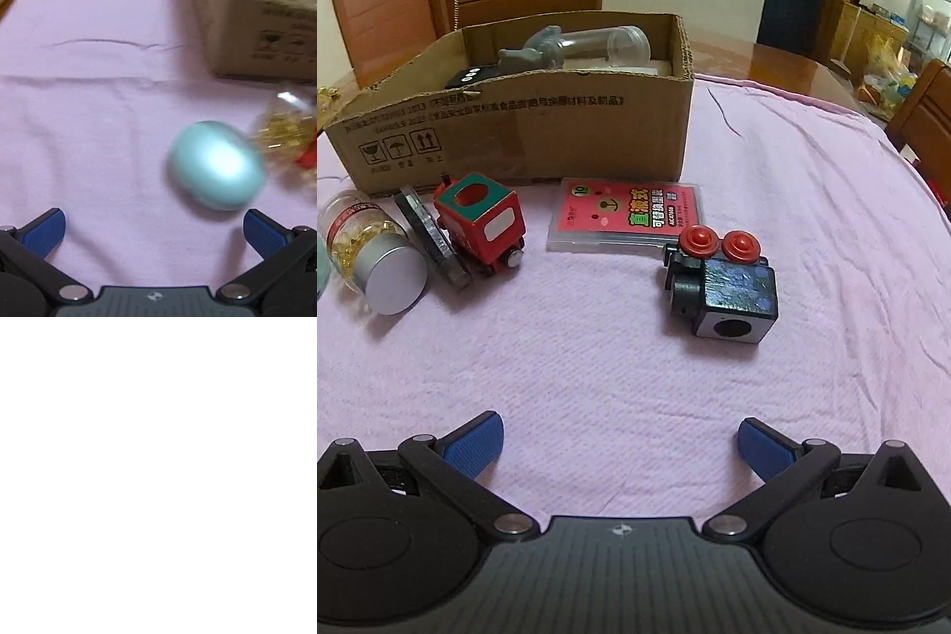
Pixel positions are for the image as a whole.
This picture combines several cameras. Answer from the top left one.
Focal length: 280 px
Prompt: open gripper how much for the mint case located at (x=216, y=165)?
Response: Maybe 0.059 metres.

